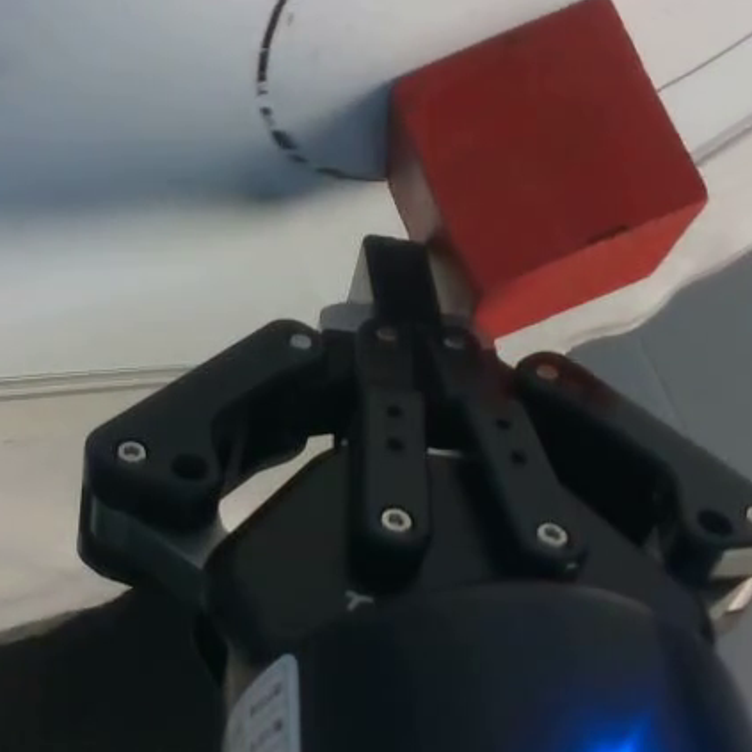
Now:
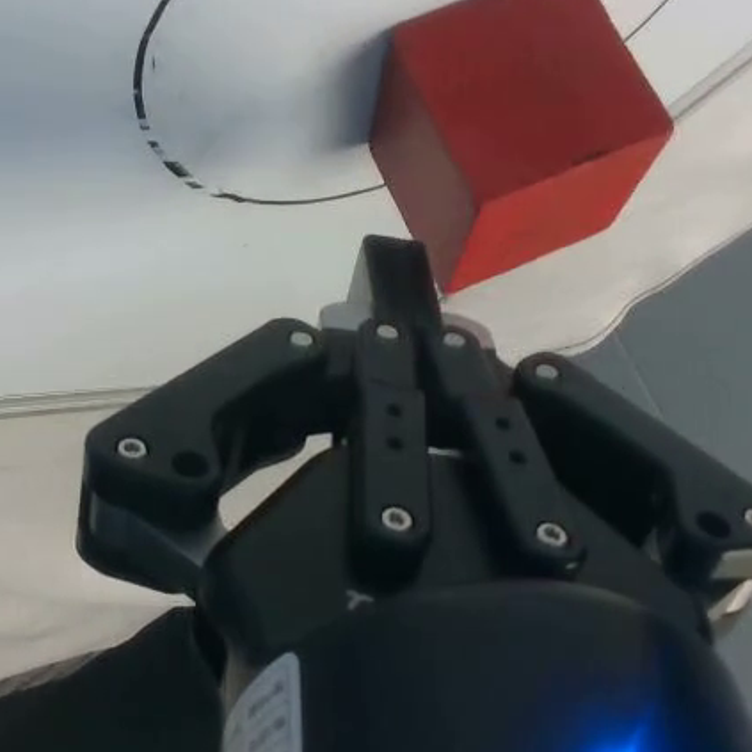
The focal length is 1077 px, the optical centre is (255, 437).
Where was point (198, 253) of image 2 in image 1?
[265, 237]
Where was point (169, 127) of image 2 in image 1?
[268, 104]
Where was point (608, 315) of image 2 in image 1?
[646, 299]
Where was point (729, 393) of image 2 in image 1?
[728, 371]
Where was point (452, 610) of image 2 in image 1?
on the gripper
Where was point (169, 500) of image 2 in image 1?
moved
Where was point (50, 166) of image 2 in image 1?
[131, 144]
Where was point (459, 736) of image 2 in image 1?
on the gripper
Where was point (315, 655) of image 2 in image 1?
on the gripper
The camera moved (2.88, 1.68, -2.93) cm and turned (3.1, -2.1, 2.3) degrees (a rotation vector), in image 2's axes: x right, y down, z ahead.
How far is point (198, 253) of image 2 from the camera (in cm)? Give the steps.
Same point in image 1: (265, 237)
Lens distortion: small
Without the rotation = (265, 237) rotated by (-3.1, 2.1, -2.3) degrees = (297, 296)
Shift in x = 297 - 198 = 99 px
Pixels from centre = 297 - 255 = 42 px
Depth = (focal length × move right - pixels from centre × move ahead) / shift = (1077 × 2.88 - 42 × (-2.93)) / 99 = (3101.76 - (-123.06)) / 99 = 3224.82 / 99 = 32.6 cm
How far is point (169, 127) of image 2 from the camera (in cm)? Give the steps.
Same point in image 1: (268, 104)
Lens distortion: small
Without the rotation = (268, 104) rotated by (-3.1, 2.1, -2.3) degrees = (295, 166)
Shift in x = 295 - 169 = 126 px
Pixels from centre = 295 - 255 = 40 px
Depth = (focal length × move right - pixels from centre × move ahead) / shift = (1077 × 2.88 - 40 × (-2.93)) / 126 = (3101.76 - (-117.2)) / 126 = 3218.96 / 126 = 25.5 cm
